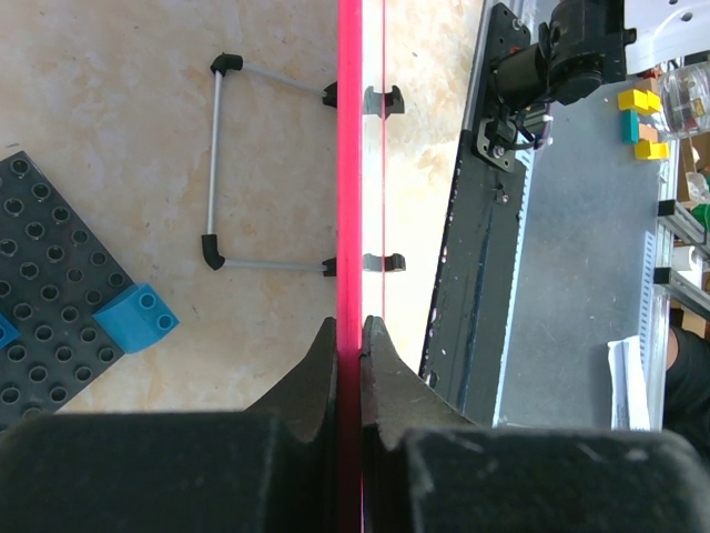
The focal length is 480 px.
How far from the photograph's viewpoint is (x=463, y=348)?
0.505m

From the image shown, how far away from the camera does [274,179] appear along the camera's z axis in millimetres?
378

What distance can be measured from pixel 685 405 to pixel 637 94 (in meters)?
0.676

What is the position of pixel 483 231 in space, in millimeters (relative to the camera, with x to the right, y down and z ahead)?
(143, -39, 536)

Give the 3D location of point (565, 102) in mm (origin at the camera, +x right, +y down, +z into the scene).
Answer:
(221, -172, 503)

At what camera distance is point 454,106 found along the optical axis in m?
0.520

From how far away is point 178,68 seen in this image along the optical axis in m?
0.335

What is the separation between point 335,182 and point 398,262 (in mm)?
88

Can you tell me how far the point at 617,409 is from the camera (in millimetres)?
711

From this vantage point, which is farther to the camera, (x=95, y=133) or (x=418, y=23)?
(x=418, y=23)

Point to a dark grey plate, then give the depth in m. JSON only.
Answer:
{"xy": [19, 255], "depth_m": 0.263}

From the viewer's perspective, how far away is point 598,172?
71.5 cm

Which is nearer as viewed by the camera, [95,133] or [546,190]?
[95,133]

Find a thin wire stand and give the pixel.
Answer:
(213,167)

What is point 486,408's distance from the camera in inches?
20.44

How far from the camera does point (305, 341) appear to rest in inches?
15.28

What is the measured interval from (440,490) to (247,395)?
0.345 meters

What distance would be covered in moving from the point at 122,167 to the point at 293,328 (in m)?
0.169
